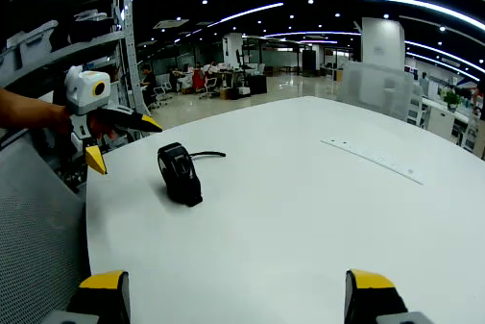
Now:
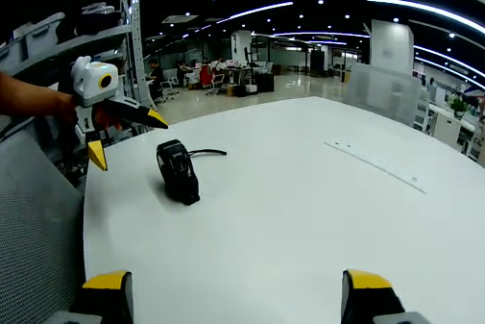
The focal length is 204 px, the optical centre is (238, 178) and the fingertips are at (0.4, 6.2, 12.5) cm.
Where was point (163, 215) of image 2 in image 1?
[165, 217]
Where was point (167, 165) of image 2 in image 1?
[169, 168]
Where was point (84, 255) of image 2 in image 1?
[89, 261]
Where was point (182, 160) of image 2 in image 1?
[184, 162]
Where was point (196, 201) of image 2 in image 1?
[199, 202]
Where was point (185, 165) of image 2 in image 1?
[187, 167]
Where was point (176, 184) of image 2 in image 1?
[178, 186]
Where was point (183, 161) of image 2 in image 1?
[185, 163]
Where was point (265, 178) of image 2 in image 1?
[265, 177]
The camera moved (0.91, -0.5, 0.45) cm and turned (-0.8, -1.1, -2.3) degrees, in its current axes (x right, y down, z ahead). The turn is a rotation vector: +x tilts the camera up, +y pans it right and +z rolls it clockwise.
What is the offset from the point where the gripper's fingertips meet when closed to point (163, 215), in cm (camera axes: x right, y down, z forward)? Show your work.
Same point in image 1: (165, 217)
Lens distortion: small
With the camera's turn undone = (165, 217) rotated by (0.8, 1.1, 2.3) degrees = (168, 211)
Shift in x = 168 - 163 = 5 px, too small to triangulate
Depth by eye ≈ 29.6 cm
Right of the camera ≈ -11.6 cm
Down from the camera ≈ 5.8 cm
Offset = (right, down, depth) - fingertips = (-11.6, 5.8, 29.6) - (0.4, 6.2, 12.5) = (-12.0, -0.4, 17.1) cm
Between the fingers? no
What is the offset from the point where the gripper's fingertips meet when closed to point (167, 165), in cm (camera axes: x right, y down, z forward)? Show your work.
Same point in image 1: (169, 168)
Lens distortion: small
With the camera's turn undone = (169, 168) rotated by (0.8, 1.1, 2.3) degrees = (174, 163)
Shift in x = 174 - 167 = 7 px, too small to triangulate
Depth by eye ≈ 30.8 cm
Right of the camera ≈ -11.2 cm
Down from the camera ≈ -1.9 cm
Offset = (right, down, depth) - fingertips = (-11.2, -1.9, 30.8) - (0.4, 6.2, 12.5) = (-11.6, -8.1, 18.3) cm
Between the fingers? no
